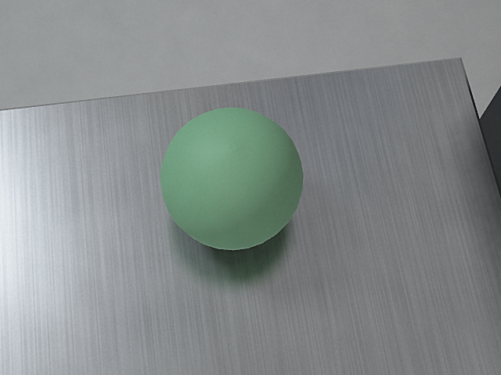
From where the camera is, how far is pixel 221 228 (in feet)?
0.947

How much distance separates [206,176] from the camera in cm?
28.2

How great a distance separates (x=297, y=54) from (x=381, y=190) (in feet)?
3.671

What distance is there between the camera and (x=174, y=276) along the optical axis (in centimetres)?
32.2

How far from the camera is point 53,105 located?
13.87 inches

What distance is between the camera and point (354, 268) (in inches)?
12.84

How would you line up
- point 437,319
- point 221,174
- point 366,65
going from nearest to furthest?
point 221,174 → point 437,319 → point 366,65

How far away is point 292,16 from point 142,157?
3.837 ft

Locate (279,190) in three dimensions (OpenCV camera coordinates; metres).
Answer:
(0.011, 0.001, 0.288)

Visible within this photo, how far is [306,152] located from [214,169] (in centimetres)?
7.6

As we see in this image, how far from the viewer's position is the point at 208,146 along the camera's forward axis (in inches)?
11.21

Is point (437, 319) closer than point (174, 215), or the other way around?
point (174, 215)

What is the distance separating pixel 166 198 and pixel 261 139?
0.044 m

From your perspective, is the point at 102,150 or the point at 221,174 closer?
the point at 221,174

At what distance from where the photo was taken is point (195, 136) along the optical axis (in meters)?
0.290

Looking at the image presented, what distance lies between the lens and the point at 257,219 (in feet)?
0.945

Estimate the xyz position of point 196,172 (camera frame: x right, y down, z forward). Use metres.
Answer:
(-0.020, -0.006, 0.284)
